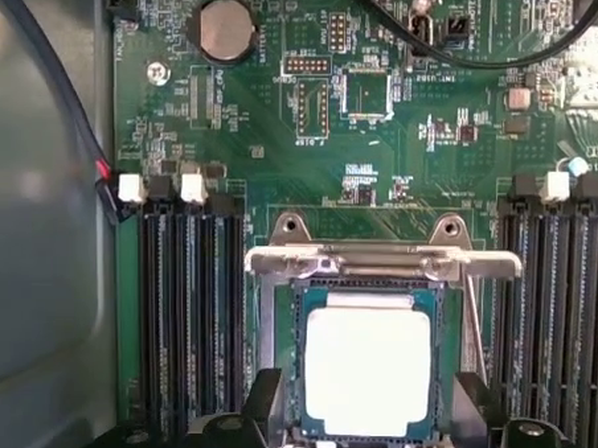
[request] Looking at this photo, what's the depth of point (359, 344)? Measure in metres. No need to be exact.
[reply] approximately 0.18 metres
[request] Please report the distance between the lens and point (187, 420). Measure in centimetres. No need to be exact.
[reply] approximately 19 centimetres
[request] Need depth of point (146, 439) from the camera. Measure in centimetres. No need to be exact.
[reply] approximately 10 centimetres
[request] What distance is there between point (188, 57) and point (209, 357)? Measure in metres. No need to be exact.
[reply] approximately 0.11 metres
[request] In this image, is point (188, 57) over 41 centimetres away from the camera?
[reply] no
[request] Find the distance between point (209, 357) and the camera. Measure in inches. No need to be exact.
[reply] approximately 7 inches
